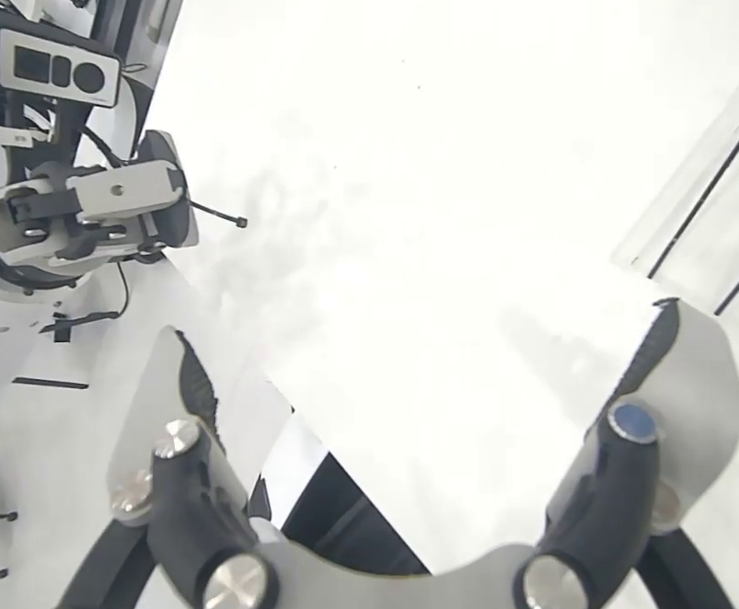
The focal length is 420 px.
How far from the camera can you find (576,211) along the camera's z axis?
0.22m

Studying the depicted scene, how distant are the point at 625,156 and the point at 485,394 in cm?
15.8

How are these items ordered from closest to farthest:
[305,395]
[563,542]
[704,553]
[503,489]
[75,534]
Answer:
[563,542], [704,553], [503,489], [305,395], [75,534]

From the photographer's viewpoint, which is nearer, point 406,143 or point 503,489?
point 503,489

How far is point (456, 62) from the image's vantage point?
10.62 inches

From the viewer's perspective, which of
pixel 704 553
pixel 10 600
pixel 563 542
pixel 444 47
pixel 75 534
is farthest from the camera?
pixel 10 600

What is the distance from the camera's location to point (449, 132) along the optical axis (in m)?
0.27

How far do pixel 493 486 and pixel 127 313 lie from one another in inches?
100.52

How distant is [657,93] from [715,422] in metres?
0.19

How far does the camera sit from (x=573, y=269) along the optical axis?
216 mm

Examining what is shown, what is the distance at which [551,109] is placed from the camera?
8.88 inches

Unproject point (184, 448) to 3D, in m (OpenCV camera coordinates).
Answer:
(-0.034, 0.027, 0.084)

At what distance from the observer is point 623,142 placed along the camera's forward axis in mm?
199

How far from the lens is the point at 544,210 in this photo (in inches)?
9.00

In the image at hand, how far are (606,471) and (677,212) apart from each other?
177 mm

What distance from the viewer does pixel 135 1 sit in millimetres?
2426

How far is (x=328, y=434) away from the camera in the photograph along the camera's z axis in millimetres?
345

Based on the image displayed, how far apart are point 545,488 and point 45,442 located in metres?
4.20

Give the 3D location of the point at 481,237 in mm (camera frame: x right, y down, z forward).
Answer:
(74, -43, 257)

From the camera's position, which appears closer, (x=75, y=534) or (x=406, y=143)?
(x=406, y=143)

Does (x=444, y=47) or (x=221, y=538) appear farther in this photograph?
(x=444, y=47)

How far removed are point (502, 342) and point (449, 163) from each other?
126 millimetres

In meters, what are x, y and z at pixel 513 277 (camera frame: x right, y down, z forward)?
(0.090, -0.017, 0.241)
